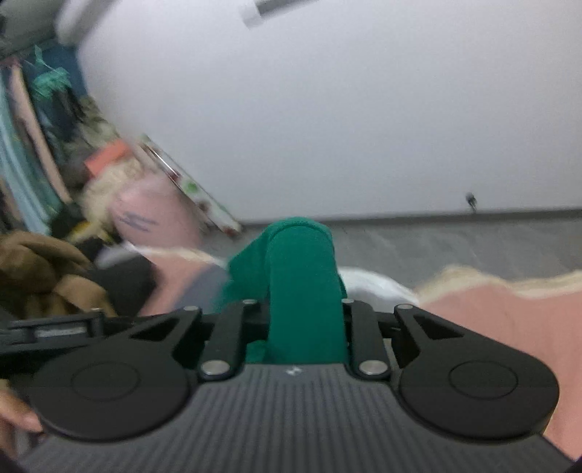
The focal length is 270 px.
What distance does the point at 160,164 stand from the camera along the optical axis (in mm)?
1455

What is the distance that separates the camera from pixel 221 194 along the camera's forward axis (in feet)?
5.106

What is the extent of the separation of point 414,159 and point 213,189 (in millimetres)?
1115

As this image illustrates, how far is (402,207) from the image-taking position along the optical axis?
4.150ft

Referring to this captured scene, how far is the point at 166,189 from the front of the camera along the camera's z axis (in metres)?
1.442

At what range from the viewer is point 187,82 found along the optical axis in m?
1.156

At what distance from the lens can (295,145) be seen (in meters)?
1.228

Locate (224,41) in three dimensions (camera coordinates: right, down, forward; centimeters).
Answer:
(-31.9, -81.8, 98.4)

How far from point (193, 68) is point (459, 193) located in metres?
1.423

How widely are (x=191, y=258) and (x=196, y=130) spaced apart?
111.9cm

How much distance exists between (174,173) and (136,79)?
632mm

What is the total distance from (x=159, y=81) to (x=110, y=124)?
627mm

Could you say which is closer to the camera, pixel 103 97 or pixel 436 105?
pixel 436 105

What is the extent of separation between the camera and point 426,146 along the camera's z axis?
1.037m

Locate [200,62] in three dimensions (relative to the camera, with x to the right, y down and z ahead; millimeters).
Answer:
(-456, -774, 1072)

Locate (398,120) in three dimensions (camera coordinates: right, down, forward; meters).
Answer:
(0.431, -0.428, 1.010)

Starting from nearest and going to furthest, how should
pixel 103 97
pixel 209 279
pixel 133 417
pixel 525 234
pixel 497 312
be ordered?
1. pixel 133 417
2. pixel 497 312
3. pixel 209 279
4. pixel 525 234
5. pixel 103 97

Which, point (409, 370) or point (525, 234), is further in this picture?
point (525, 234)

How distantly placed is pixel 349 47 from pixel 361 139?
409 mm

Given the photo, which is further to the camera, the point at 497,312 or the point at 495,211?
the point at 495,211

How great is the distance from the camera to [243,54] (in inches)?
39.57

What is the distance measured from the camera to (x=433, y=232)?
126.7 cm

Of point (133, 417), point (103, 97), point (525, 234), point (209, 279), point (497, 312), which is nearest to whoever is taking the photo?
point (133, 417)
